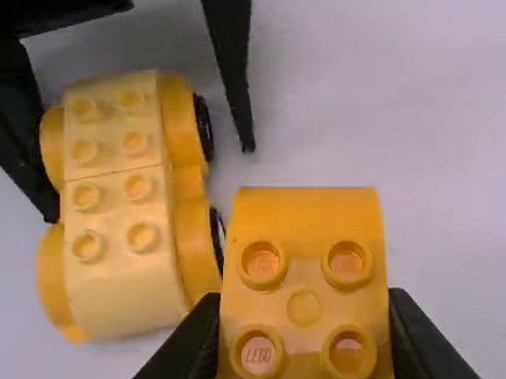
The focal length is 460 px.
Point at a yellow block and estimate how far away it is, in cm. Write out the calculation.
Location: (304, 336)
Endpoints: (221, 305), (387, 305)
Span in the image = 387 - 221 = 166 px
Physical span: about 3.0 cm
Distance = focal length * physical span / span in the image = 460 * 3.0 / 166 = 8.3 cm
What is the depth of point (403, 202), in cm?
18.8
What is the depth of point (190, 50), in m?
0.22
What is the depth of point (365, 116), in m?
0.20
